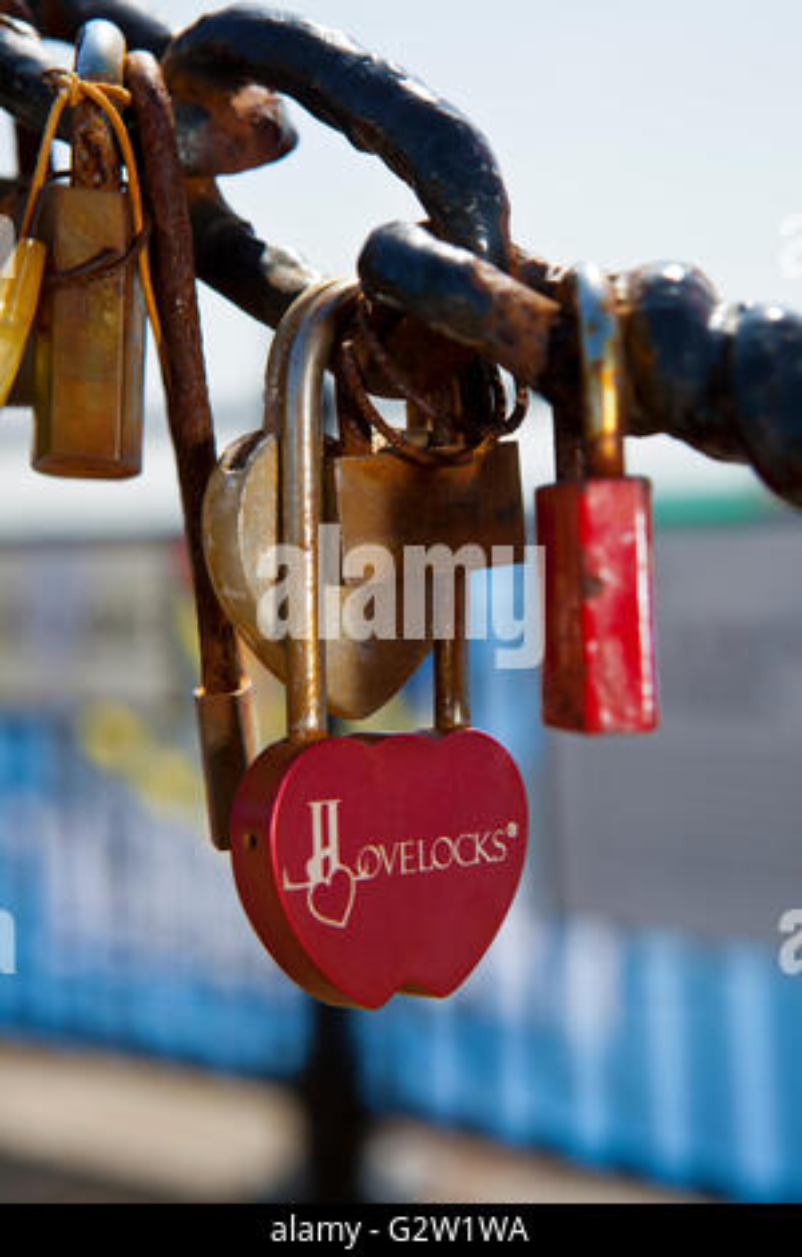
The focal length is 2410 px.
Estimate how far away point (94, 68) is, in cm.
33.6
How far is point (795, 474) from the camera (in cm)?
27.3
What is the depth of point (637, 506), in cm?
29.7
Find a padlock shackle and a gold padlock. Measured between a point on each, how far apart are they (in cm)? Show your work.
Padlock shackle: at (306, 485), depth ≈ 32.7 cm
Gold padlock: at (92, 300), depth ≈ 34.1 cm
Offset in the image plane ≈ 4.1 cm
Depth offset = 34.1 − 32.7 = 1.4 cm
Straight-line distance = √(offset in the image plane² + depth offset²) = √(4.1² + 1.4²) = 4.3 cm
